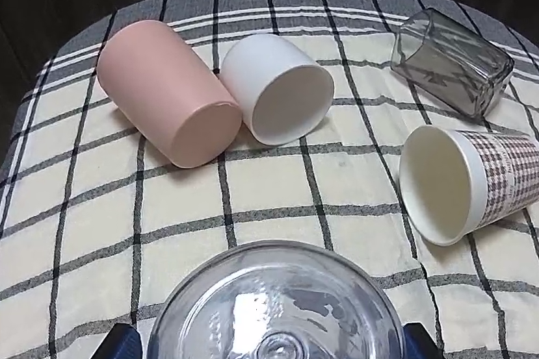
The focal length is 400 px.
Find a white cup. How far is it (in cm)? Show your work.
Position in the image: (277, 89)
Edges: (239, 106), (316, 63)
Size in the image = sqrt((316 - 239)^2 + (106 - 63)^2) = 88 px
Real size: about 5.8 cm
Depth = focal length * real size / size in the image = 400 * 5.8 / 88 = 26.4 cm
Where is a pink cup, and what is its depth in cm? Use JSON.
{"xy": [168, 93], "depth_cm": 24.1}
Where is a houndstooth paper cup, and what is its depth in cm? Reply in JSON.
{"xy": [473, 184], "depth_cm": 19.3}
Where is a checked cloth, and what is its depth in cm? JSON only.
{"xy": [303, 200], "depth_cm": 26.6}
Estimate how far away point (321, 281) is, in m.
0.098
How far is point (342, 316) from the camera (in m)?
0.093
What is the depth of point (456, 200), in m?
0.211
